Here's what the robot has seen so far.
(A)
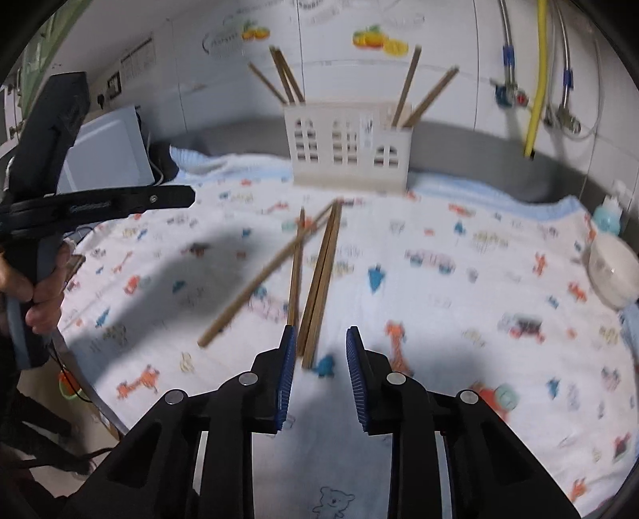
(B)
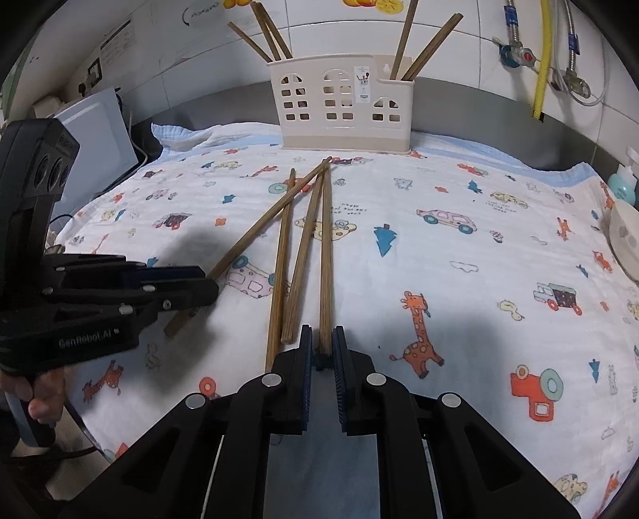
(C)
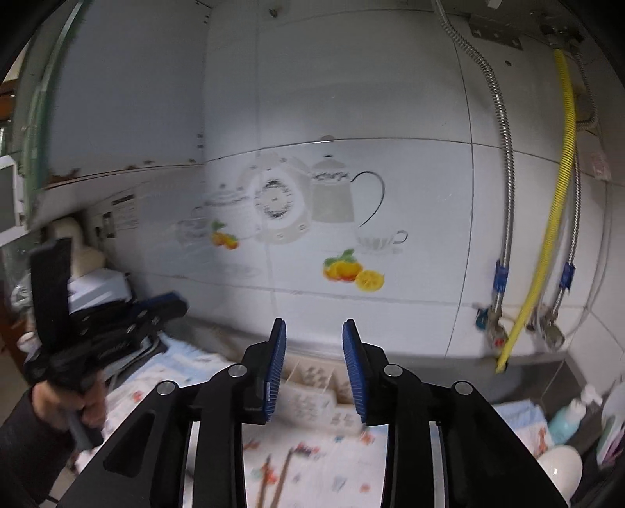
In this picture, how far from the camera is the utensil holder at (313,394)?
31.3 cm

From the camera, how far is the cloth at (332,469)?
28.5 cm

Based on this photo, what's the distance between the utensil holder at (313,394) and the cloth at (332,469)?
14.9 cm

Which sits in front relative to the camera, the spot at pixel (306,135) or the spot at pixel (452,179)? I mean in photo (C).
the spot at pixel (452,179)

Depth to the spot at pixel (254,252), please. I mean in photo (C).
42.5 cm

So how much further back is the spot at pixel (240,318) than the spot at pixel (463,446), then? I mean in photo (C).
45.6 cm

